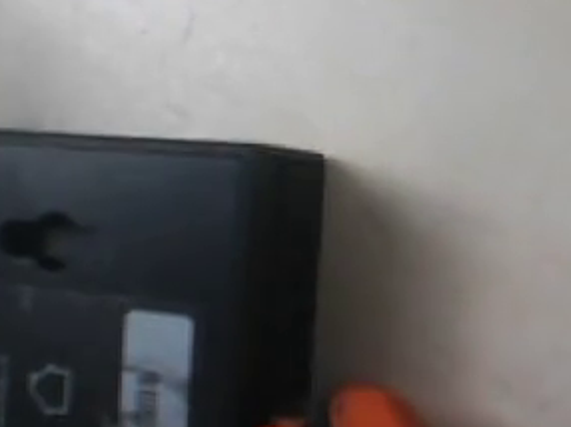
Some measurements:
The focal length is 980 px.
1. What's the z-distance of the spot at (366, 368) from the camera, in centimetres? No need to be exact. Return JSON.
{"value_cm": 14}
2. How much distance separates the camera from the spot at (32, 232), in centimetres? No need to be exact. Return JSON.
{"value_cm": 13}
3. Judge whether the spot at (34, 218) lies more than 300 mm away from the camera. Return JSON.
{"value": false}
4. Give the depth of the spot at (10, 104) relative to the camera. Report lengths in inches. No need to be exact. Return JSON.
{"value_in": 6}
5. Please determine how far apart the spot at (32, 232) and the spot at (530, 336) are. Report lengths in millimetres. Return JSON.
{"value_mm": 65}
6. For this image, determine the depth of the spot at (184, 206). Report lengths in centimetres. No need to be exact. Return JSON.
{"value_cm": 12}
